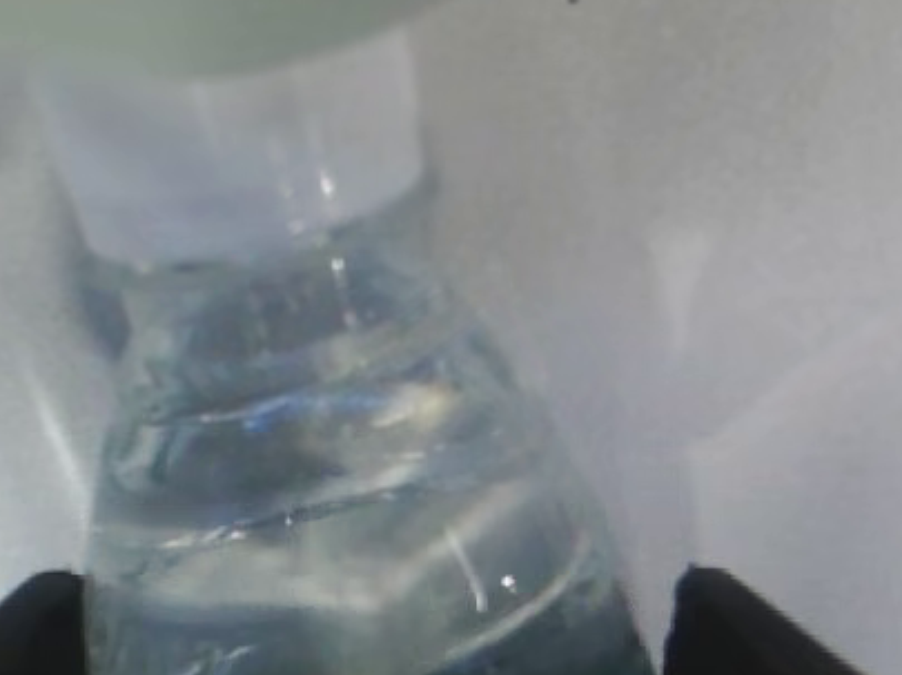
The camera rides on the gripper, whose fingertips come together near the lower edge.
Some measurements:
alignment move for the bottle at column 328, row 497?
0.6 centimetres to the left, 1.1 centimetres up
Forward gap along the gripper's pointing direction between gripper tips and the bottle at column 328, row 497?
1.4 centimetres
